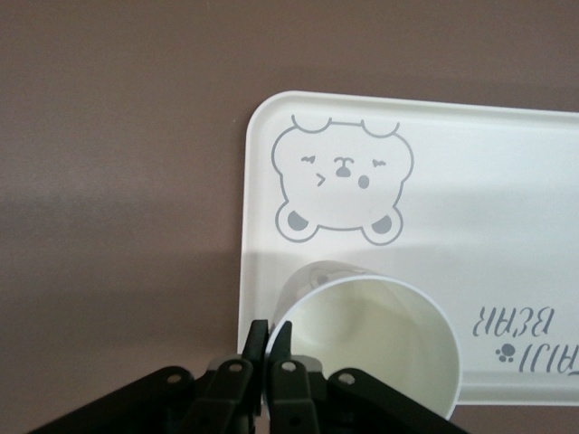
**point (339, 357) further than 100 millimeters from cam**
yes

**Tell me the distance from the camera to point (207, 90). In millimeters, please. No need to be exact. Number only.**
246

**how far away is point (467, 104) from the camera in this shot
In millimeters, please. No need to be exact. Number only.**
260

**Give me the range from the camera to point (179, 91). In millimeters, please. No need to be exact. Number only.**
244

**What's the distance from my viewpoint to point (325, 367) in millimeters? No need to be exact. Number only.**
210

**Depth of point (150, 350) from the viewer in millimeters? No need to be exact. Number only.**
254

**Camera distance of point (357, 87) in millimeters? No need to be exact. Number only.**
253

